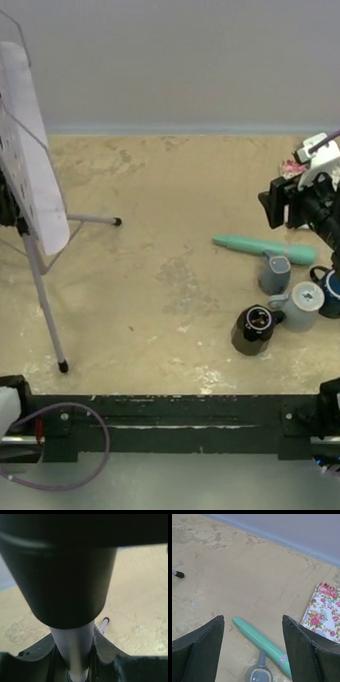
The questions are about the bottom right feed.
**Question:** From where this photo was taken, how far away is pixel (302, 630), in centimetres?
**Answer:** Looks like 10.1 centimetres.

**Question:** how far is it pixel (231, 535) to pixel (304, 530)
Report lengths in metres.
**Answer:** roughly 0.273 metres

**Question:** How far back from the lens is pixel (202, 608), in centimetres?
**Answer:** Maybe 45.5 centimetres.

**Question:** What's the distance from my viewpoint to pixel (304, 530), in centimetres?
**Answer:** I'd say 53.3 centimetres.

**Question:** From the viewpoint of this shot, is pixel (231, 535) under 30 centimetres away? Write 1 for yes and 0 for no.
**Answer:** 0

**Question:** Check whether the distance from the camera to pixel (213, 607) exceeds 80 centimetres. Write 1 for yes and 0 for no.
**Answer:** 0

